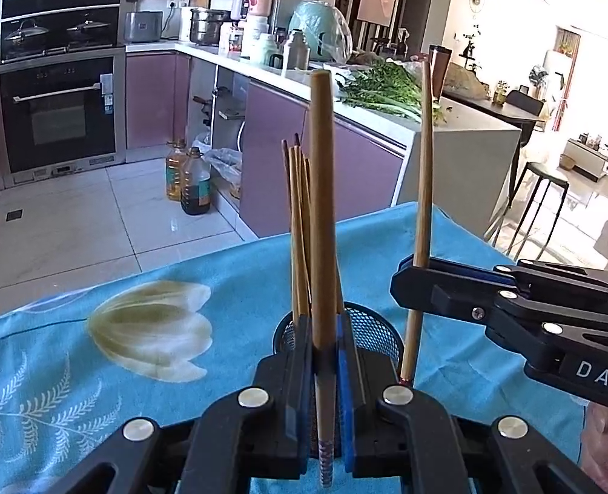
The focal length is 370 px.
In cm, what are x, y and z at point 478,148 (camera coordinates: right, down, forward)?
(49.5, -27.7, 95.2)

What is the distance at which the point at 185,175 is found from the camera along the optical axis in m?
1.805

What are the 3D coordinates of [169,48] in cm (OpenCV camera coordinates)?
(-83.8, -119.9, 194.8)

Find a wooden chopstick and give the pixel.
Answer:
(321, 200)

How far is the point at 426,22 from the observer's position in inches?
146.52

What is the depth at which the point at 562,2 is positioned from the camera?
3.583 meters

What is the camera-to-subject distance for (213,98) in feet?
5.686

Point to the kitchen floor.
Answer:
(94, 225)

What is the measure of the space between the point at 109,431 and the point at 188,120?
6.934ft

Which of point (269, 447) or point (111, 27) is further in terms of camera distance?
point (111, 27)

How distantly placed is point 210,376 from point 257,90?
123.3 cm

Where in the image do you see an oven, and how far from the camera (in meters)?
(60, 117), 1.817 meters

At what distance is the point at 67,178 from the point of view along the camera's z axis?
6.574 ft

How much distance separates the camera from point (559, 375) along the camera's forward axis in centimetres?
9.6

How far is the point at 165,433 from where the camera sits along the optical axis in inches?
2.80

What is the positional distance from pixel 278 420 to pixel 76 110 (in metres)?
2.419

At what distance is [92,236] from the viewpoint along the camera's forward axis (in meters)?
1.602

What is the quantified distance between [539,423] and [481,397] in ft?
0.234

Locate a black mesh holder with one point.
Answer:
[375, 332]

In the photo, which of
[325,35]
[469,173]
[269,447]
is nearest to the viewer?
[269,447]
